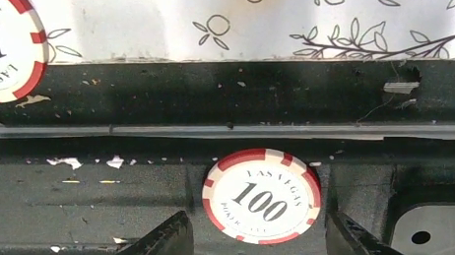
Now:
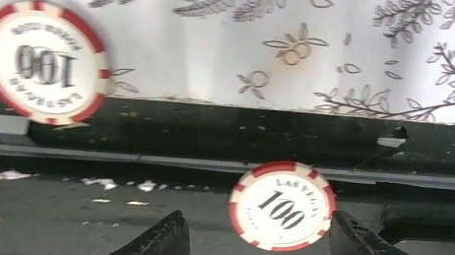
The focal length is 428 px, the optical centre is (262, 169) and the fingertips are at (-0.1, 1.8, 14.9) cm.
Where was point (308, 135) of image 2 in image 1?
[298, 87]
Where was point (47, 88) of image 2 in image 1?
out of view
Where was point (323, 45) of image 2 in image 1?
out of view
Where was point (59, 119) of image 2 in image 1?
[1, 96]
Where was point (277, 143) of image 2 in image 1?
[263, 100]
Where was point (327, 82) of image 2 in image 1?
[304, 19]
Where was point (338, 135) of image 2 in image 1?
[334, 84]
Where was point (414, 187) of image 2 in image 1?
[432, 140]
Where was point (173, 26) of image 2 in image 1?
out of view
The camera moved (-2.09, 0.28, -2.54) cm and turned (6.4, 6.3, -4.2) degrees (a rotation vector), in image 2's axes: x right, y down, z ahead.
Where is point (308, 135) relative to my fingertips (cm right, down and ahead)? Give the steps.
Match in image 1: (298, 87)
Lens distortion: small
Without the rotation = (298, 87) rotated by (-6.4, -6.3, 4.2) degrees = (255, 137)
Disparity in x = 255 − 308 = -53 px
Pixels from centre = 255 − 262 = -7 px
Depth = (focal length × move right − pixels from centre × move ahead) ÷ disparity = (428 × (-2.09) − (-7) × (-2.54)) ÷ (-53) = (-894.52 − 17.78) ÷ (-53) = -912.3 ÷ (-53) = 17.2 cm
Right of the camera = (x − centre x) × depth ÷ focal length = (308 − 262) × 17.2 ÷ 428 = 1.8 cm
Down from the camera = (y − centre y) × depth ÷ focal length = (135 − 169) × 17.2 ÷ 428 = -1.4 cm
From the fingertips = (right, down, depth) − fingertips = (1.8, -1.4, 17.2) − (-0.1, 1.8, 14.9) = (1.9, -3.2, 2.3) cm
If I closed now, would that point be between the fingertips? no
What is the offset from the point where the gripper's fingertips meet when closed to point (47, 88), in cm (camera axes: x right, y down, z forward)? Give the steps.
Match in image 1: out of view, so can't triangulate
Depth ≈ 14.0 cm
Right of the camera = (x − centre x) × depth ÷ focal length = (47 − 262) × 14.0 ÷ 428 = -7.0 cm
Down from the camera = (y − centre y) × depth ÷ focal length = (88 − 169) × 14.0 ÷ 428 = -2.6 cm
From the fingertips = (right, down, depth) − fingertips = (-7.0, -2.6, 14.0) − (-0.1, 1.8, 14.9) = (-6.9, -4.4, -0.9) cm
If I closed now, would that point be between the fingertips? no
